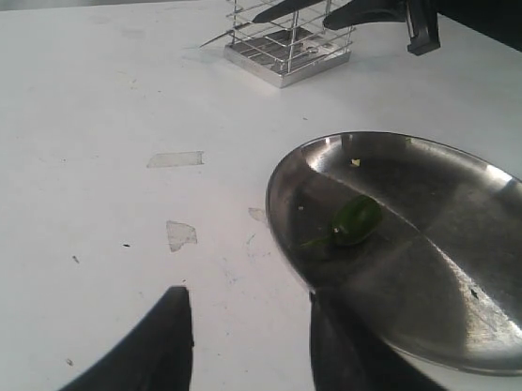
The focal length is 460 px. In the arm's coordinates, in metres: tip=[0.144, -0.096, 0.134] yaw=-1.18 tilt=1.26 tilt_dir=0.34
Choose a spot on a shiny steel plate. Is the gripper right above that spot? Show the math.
Shiny steel plate: at (449, 278)
Where the gripper would land: below the picture
Offset right in the picture ≈ 0.167 m
Offset up in the picture ≈ 0.154 m
Picture right, in the arm's axes = (cos(yaw), sin(yaw)) = (cos(-1.18), sin(-1.18)) = (0.381, -0.925)
Picture up, in the arm's axes = (-sin(yaw), cos(yaw)) = (0.925, 0.381)
Move = offset right · picture right + offset up · picture up = 0.167 · (0.381, -0.925) + 0.154 · (0.925, 0.381) = (0.206, -0.096) m
Goal = tip + move = (0.144, -0.096) + (0.206, -0.096) = (0.350, -0.192) m
Length of the move = √(0.206² + (-0.096)²) = 0.227 m
Lined up (within 0.02 m)? 0.227 ≥ 0.02, so no
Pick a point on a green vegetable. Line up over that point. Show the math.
Green vegetable: at (355, 221)
Where the gripper would land: below the picture
Offset right in the picture ≈ 0.097 m
Offset up in the picture ≈ 0.184 m
Picture right, in the arm's axes = (cos(yaw), sin(yaw)) = (cos(-1.18), sin(-1.18)) = (0.381, -0.925)
Picture up, in the arm's axes = (-sin(yaw), cos(yaw)) = (0.925, 0.381)
Move = offset right · picture right + offset up · picture up = 0.097 · (0.381, -0.925) + 0.184 · (0.925, 0.381) = (0.207, -0.020) m
Goal = tip + move = (0.144, -0.096) + (0.207, -0.020) = (0.351, -0.116) m
Length of the move = √(0.207² + (-0.020)²) = 0.208 m
Lined up before the move (within 0.02 m)? 0.208 ≥ 0.02, so no
